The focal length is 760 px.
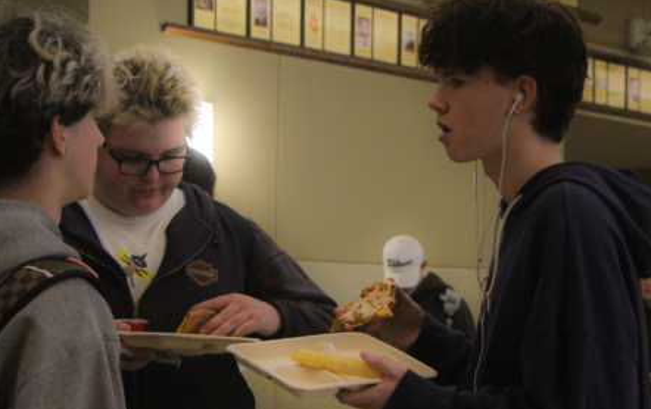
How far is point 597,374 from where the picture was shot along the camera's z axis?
140 cm

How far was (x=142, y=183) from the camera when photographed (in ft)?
6.98

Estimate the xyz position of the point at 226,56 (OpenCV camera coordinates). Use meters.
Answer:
(-0.56, -0.84, 4.28)

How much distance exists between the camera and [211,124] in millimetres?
4203

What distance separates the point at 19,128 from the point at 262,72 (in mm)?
3194

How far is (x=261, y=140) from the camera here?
4435mm

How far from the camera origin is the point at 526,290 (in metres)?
1.53

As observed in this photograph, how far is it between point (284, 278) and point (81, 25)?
1069 millimetres

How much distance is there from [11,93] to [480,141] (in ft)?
3.20

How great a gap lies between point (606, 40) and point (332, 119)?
2880 mm

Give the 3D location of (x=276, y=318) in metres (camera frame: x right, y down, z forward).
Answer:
(-0.14, 0.31, 2.10)

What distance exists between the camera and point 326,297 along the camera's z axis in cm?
236

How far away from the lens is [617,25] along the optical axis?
642 cm

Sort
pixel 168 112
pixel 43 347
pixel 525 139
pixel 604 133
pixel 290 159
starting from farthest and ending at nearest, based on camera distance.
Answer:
pixel 604 133
pixel 290 159
pixel 168 112
pixel 525 139
pixel 43 347

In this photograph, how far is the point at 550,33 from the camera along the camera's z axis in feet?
5.45

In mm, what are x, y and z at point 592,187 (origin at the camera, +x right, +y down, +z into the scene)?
(525, -34, 1521)

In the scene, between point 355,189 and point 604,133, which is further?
point 604,133

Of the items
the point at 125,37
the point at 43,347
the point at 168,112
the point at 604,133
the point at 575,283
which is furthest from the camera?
the point at 604,133

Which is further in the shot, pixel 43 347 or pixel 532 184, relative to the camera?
pixel 532 184

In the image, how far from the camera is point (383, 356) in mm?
1785

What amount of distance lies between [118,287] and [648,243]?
51.8 inches

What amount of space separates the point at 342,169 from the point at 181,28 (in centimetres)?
137

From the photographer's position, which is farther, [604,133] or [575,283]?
[604,133]
